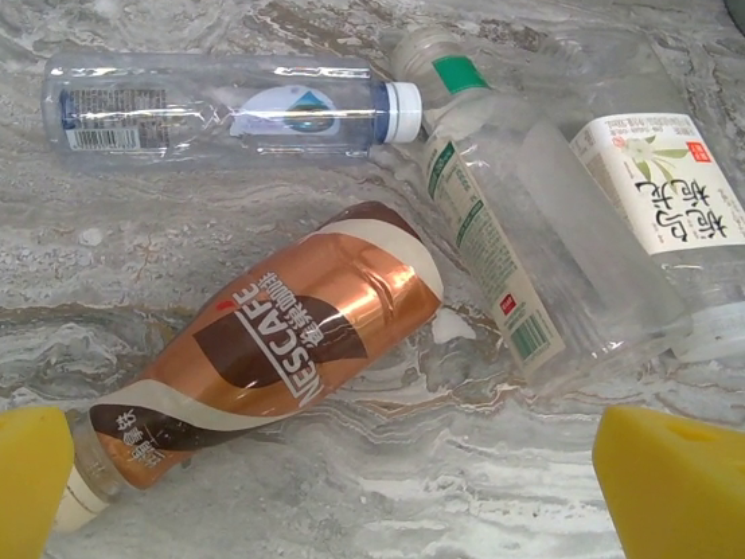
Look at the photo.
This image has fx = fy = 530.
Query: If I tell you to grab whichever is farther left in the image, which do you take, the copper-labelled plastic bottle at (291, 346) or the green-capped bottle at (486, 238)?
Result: the copper-labelled plastic bottle
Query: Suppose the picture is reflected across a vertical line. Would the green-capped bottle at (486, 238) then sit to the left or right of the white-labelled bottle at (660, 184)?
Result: right
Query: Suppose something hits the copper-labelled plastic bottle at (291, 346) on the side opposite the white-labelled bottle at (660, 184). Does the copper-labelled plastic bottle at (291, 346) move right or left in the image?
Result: right
